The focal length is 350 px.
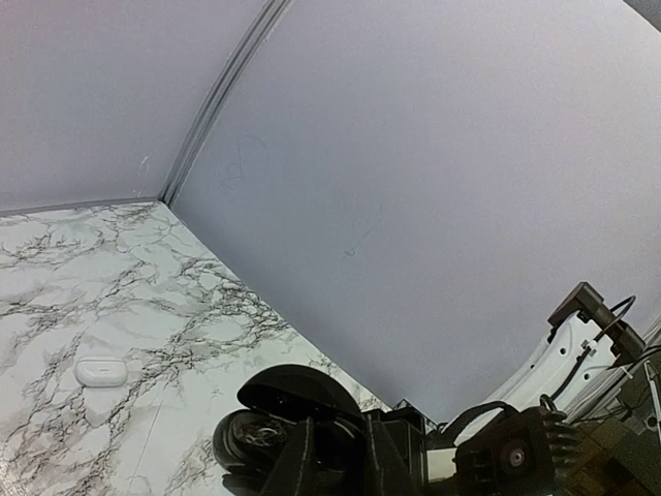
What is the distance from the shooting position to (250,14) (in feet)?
1.998

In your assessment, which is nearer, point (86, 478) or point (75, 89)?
point (86, 478)

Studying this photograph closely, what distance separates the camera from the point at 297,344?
0.638 metres

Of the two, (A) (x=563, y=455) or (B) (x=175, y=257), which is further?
(B) (x=175, y=257)

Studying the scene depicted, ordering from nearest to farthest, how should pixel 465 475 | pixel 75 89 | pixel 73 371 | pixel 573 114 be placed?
pixel 465 475 < pixel 73 371 < pixel 75 89 < pixel 573 114

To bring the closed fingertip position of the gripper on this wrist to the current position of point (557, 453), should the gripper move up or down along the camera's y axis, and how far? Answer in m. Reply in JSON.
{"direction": "down", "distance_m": 0.018}

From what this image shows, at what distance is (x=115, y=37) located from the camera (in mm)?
412

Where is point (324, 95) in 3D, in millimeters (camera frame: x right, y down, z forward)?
(-23, -312, 636)

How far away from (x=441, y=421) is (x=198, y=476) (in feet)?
1.695

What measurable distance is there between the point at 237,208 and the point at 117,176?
0.908ft

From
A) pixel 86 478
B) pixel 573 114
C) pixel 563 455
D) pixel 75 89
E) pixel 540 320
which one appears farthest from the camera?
pixel 540 320

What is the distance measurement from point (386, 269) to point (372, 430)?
0.573 meters

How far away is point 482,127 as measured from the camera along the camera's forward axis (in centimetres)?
54.8

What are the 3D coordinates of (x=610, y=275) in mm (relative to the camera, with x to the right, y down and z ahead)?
(501, 37, 502)

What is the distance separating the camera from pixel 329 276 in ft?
2.265

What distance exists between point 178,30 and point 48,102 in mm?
267

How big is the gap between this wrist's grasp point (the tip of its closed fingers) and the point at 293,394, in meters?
0.025

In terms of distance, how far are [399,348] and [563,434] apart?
577 millimetres

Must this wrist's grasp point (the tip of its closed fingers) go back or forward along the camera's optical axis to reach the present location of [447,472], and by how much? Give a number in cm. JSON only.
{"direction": "forward", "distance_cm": 5.7}

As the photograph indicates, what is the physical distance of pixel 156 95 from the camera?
22.59 inches

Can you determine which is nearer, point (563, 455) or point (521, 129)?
point (563, 455)

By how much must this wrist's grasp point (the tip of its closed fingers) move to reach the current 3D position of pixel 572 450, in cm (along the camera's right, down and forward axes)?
(8.9, 2.1, 0.4)

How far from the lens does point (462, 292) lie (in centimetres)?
60.7

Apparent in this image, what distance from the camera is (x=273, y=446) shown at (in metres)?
0.097

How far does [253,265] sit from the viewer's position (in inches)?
29.44

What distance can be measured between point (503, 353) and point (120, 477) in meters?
0.636

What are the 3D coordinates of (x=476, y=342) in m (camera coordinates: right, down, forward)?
(0.264, 0.165, 0.610)
